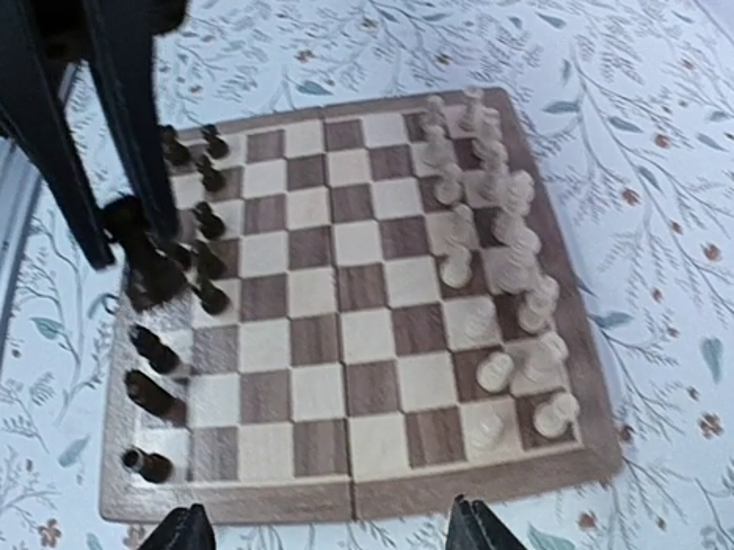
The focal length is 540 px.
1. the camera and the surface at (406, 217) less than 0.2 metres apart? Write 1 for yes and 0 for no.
0
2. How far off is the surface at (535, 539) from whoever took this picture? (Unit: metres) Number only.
0.257
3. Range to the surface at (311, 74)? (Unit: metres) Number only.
0.447
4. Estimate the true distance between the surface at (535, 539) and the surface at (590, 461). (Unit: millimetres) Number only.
52
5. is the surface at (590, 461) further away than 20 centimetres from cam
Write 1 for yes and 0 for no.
1
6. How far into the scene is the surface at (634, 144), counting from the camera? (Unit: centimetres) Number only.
38.4
